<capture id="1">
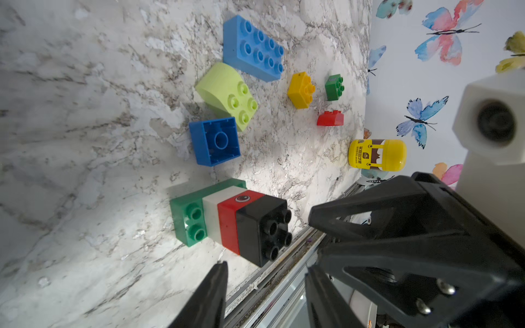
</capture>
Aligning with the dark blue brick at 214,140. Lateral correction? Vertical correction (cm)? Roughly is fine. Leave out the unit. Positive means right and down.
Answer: -4, -4
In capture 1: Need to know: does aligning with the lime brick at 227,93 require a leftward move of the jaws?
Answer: Yes.
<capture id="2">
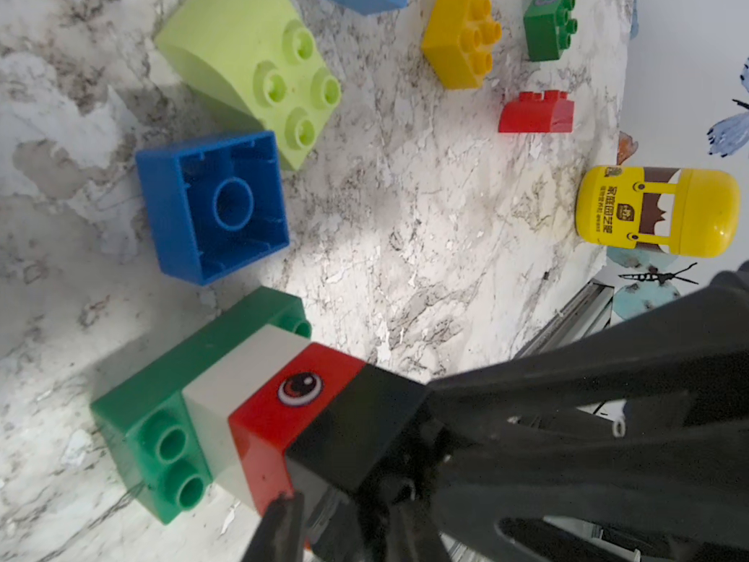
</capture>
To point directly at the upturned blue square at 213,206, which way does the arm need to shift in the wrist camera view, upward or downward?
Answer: up
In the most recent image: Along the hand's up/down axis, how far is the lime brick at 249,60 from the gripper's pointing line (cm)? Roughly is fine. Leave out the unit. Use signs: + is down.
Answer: -7
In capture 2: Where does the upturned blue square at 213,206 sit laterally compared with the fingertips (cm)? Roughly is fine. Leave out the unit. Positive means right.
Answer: -3
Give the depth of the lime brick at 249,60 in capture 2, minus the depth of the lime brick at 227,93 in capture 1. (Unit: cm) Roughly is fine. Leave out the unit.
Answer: -2
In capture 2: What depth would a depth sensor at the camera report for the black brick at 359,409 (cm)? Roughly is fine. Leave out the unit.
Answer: 11
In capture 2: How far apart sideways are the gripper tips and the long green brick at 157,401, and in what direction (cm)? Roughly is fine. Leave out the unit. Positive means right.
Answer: -5
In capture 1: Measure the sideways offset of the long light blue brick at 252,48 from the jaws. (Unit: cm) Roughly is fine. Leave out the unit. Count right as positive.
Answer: -1
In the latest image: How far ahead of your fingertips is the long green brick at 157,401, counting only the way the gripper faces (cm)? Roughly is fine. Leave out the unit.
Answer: 3
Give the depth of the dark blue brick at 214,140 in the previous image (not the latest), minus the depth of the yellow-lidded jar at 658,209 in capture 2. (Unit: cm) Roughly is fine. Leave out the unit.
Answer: -29
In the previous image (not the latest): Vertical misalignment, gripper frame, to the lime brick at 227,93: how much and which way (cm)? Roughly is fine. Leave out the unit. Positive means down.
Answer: -7
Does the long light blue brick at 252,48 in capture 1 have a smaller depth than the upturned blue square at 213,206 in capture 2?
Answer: No.
